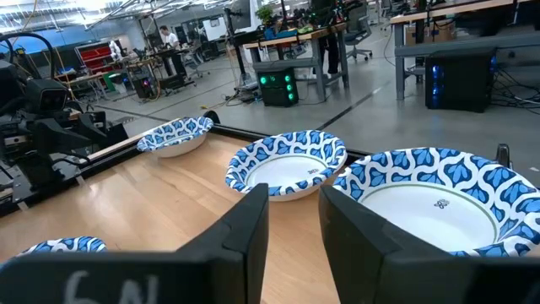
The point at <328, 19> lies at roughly 352.9 cm from the camera.
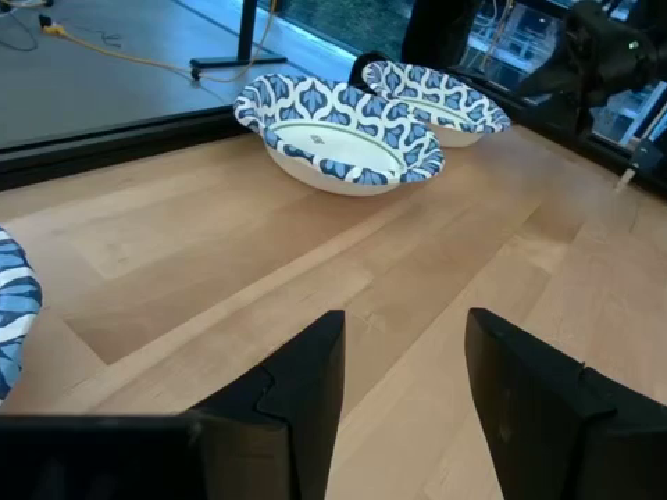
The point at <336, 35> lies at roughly 350.7 cm from the camera.
